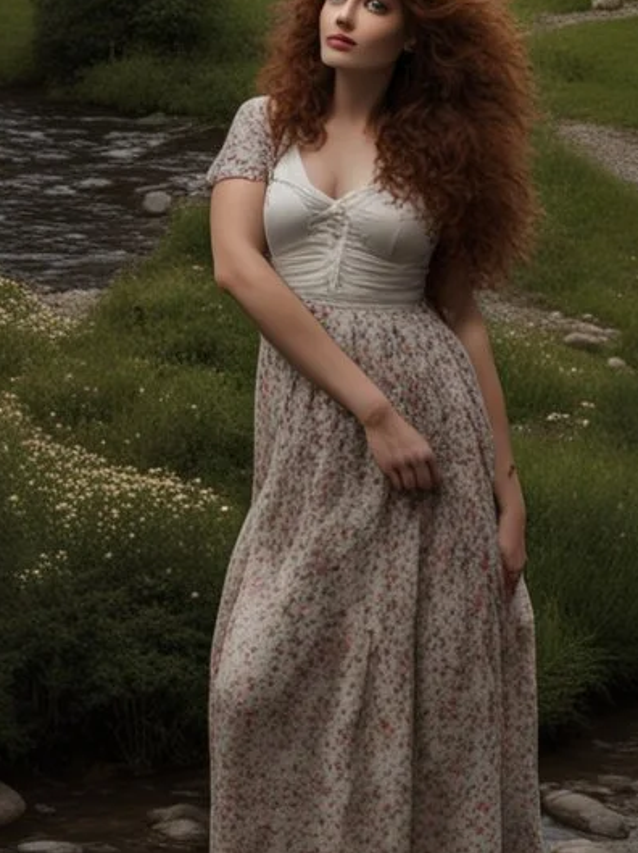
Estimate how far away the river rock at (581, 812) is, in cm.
777.0
